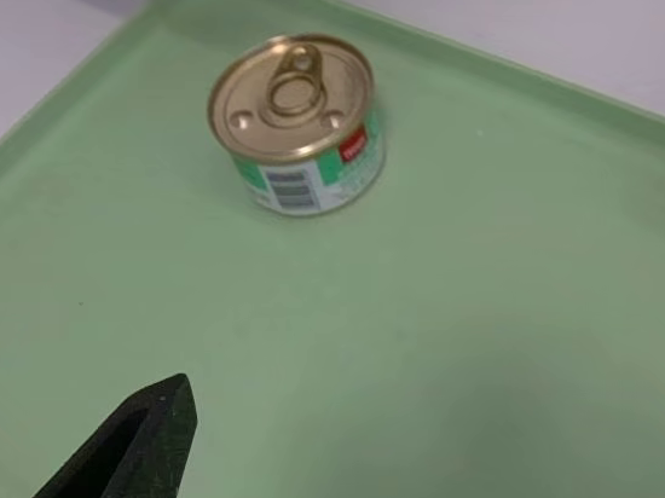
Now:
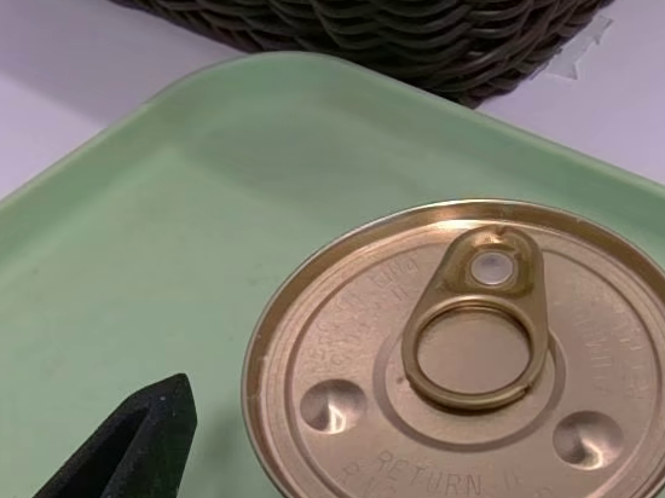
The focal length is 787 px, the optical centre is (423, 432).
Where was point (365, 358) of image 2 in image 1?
[253, 101]
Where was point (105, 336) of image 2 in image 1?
[143, 124]
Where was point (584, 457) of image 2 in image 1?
[330, 126]
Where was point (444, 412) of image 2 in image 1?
[282, 117]
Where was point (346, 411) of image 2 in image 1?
[246, 121]
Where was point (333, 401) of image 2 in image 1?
[241, 118]
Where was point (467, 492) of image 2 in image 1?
[290, 140]
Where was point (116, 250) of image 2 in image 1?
[141, 84]
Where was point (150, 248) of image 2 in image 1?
[158, 81]
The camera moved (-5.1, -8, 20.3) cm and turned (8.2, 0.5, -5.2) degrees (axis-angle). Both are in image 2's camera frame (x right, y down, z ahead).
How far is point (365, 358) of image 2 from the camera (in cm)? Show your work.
Match in image 1: (253, 101)
Lens distortion: small
Corrected for the turn = (253, 101) rotated by (-8.2, -0.5, 5.2) degrees = (279, 213)
Shift in y = 213 − 358 = -145 px
Pixels from centre = 213 − 432 = -219 px
Depth = (focal length × move down − pixels from centre × move ahead) / shift = (787 × (-8) − (-219) × 20.3) / (-145) = (-6296 − (-4445.7)) / (-145) = -1850.3 / (-145) = 12.8 cm
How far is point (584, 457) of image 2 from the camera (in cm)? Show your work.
Match in image 1: (330, 126)
Lens distortion: small
Corrected for the turn = (330, 126) rotated by (-8.2, -0.5, 5.2) degrees = (349, 242)
Shift in x = 349 − 584 = -235 px
Pixels from centre = 349 − 423 = -74 px
Depth = (focal length × move right − pixels from centre × move ahead) / shift = (787 × (-5.1) − (-74) × 20.3) / (-235) = (-4013.7 − (-1502.2)) / (-235) = -2511.5 / (-235) = 10.7 cm
